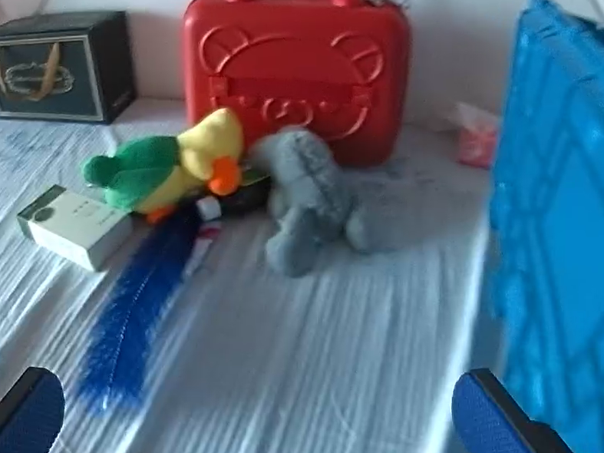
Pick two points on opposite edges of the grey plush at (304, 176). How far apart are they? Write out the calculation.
Actual span: about 13.2 cm
Endpoints: (289, 128), (326, 243)
Span in the image = sqrt((326 - 289)^2 + (243 - 128)^2) = 121 px
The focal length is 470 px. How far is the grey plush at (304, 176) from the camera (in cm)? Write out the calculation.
Distance = focal length * actual span / span in the image = 470 * 13.2 / 121 = 51.3 cm
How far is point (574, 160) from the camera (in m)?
0.22
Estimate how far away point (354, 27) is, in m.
0.49
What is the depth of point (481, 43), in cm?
61.6
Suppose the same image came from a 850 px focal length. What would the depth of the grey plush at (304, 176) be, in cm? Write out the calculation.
Distance = focal length * actual span / span in the image = 850 * 13.2 / 121 = 92.7 cm
